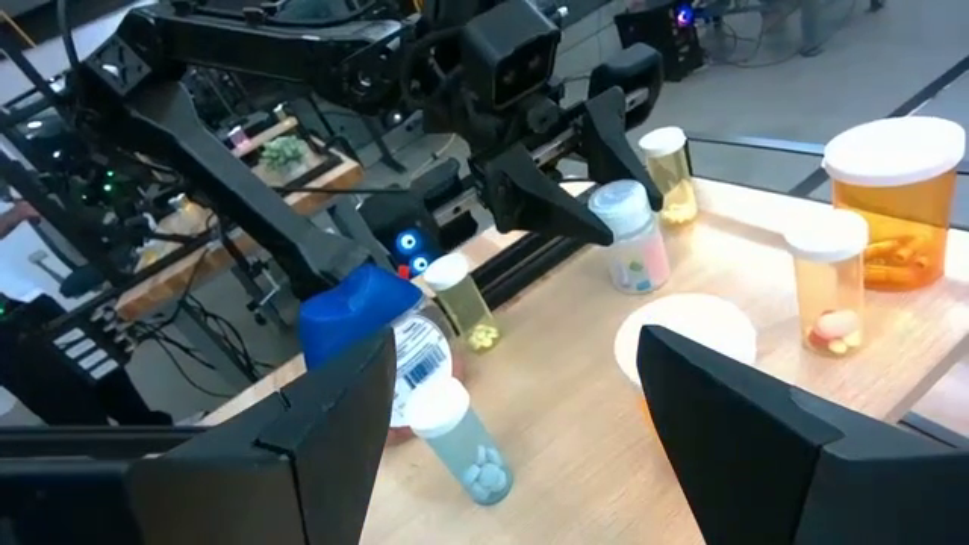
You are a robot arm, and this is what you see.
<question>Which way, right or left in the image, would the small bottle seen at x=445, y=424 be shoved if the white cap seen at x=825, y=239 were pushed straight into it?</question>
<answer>left</answer>
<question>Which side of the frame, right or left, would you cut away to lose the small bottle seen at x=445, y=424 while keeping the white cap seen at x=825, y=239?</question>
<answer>left</answer>
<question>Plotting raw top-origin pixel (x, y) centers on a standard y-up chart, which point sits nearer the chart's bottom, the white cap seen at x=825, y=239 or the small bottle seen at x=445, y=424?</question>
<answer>the white cap</answer>
